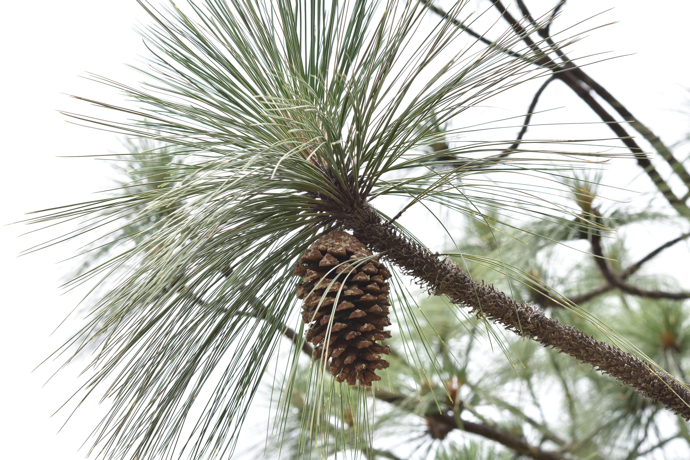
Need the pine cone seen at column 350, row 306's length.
~10.0 centimetres.
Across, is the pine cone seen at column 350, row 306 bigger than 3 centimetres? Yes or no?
Yes.
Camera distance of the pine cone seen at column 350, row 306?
~45.4 centimetres.
